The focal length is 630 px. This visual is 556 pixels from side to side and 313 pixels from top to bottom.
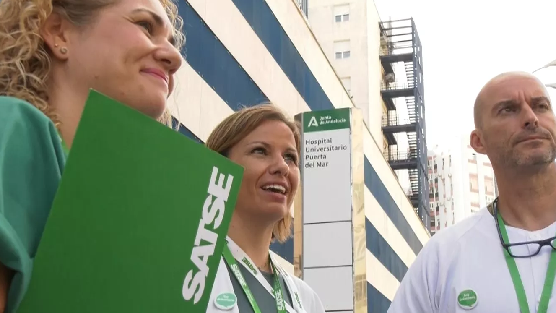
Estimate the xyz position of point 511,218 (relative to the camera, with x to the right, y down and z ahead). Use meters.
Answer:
(1.04, 0.28, 2.75)

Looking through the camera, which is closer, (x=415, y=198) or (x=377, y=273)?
(x=377, y=273)

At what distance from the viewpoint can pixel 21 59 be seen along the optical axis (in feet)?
4.79

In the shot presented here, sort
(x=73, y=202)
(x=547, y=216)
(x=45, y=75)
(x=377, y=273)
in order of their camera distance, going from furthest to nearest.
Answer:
(x=377, y=273), (x=547, y=216), (x=45, y=75), (x=73, y=202)

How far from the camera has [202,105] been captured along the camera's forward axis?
44.3 feet

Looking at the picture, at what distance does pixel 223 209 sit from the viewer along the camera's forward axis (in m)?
1.34

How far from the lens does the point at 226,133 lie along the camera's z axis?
3.05 m

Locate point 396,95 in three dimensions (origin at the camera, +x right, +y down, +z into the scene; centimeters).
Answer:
(786, -407, 4167)

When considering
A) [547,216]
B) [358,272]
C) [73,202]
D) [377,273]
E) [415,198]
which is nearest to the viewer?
[73,202]

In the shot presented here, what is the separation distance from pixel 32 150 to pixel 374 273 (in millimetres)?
27743

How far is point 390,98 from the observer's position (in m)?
42.2

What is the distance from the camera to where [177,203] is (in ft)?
3.96

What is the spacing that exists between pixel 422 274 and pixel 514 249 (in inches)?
15.9

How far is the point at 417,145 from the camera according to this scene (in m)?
42.5

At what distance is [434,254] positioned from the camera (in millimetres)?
2767

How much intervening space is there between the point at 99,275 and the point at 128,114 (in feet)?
0.90

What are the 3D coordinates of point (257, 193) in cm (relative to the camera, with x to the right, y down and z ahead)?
(-9, 17, 292)

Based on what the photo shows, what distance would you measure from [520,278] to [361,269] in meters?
9.79

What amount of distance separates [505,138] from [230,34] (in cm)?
1312

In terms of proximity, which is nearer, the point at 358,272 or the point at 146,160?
the point at 146,160

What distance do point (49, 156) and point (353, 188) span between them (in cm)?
1096

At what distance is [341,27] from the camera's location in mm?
39583

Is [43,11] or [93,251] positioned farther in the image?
[43,11]
